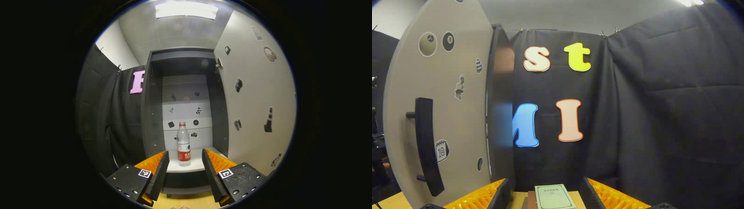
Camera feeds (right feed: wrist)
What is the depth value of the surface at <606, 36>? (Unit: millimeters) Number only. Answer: 1001
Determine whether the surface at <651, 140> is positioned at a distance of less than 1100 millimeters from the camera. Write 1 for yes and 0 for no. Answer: 1
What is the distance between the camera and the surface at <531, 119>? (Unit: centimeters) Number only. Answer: 85.0
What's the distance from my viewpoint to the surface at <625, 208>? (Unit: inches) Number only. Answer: 2.8
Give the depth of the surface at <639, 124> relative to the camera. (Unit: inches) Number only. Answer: 26.8
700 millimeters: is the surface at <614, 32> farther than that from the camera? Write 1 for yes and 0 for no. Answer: 1
